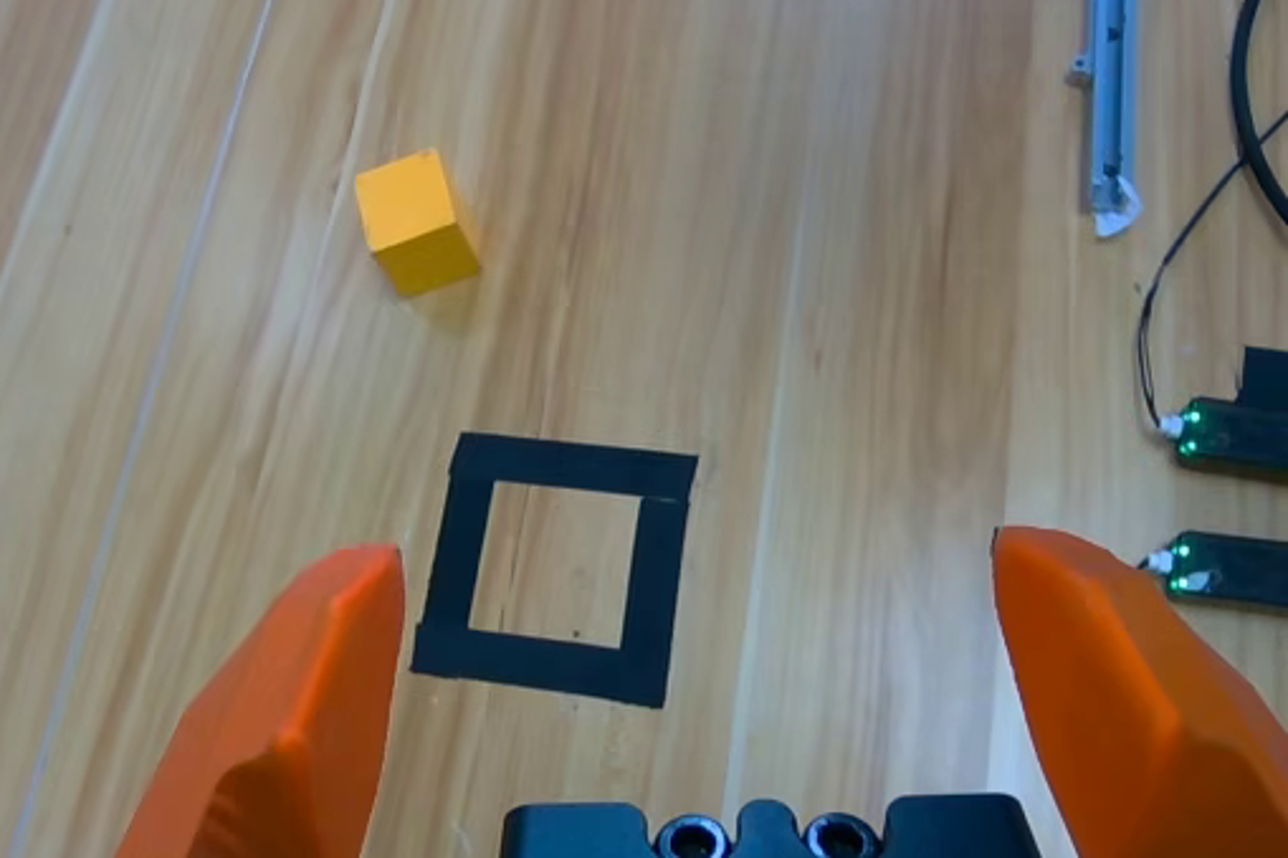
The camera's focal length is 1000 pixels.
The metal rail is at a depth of 16.1in.
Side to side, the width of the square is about 4.0in.
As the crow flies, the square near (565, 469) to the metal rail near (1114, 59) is 11.2in.
